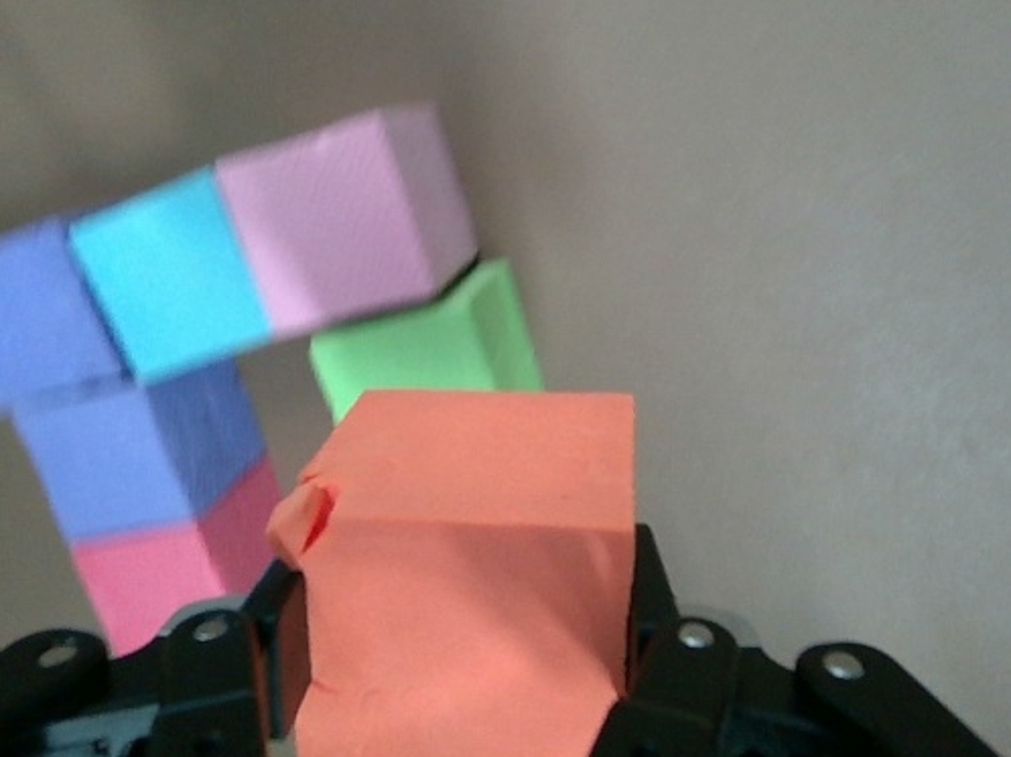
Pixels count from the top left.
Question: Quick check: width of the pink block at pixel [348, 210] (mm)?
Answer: about 80 mm

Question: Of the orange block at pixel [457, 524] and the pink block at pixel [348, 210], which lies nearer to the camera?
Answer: the orange block

